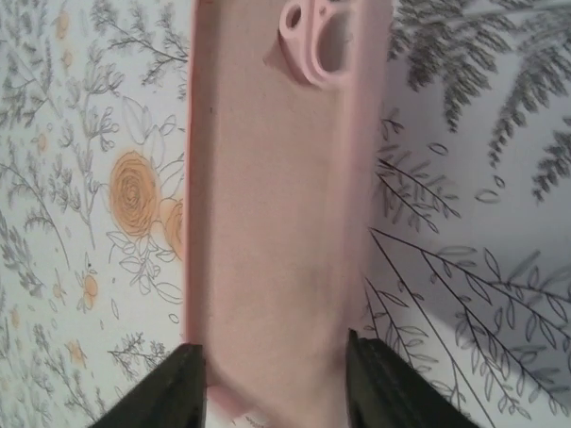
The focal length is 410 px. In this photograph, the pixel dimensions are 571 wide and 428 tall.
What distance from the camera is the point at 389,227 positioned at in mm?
114

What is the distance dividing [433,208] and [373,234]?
19mm

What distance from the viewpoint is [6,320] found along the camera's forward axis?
293 mm

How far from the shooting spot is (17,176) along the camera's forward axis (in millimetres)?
261

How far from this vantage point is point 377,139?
0.113m

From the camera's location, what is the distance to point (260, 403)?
134 millimetres

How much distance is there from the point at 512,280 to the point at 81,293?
21.1 centimetres

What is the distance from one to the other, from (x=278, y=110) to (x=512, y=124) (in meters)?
0.062

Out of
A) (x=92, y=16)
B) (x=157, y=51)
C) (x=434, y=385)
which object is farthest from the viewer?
(x=92, y=16)

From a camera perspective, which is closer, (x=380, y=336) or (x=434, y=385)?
(x=434, y=385)

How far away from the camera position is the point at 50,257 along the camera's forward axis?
0.792ft

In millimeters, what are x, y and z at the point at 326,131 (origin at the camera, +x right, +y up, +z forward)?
(11, 23, 114)

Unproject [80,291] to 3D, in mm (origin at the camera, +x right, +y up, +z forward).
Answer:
(-115, -44, 222)

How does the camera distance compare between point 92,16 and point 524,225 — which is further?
point 92,16

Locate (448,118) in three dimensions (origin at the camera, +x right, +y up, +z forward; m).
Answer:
(0.041, 0.024, 0.103)

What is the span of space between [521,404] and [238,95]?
116 mm

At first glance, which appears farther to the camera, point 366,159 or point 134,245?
point 134,245

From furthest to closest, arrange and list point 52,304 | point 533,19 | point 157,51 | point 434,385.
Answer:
point 52,304 > point 157,51 > point 533,19 > point 434,385

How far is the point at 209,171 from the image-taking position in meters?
0.142

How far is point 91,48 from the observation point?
197 mm

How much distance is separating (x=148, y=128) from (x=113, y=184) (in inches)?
1.52

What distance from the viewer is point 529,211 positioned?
94 millimetres

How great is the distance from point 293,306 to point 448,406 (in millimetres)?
64
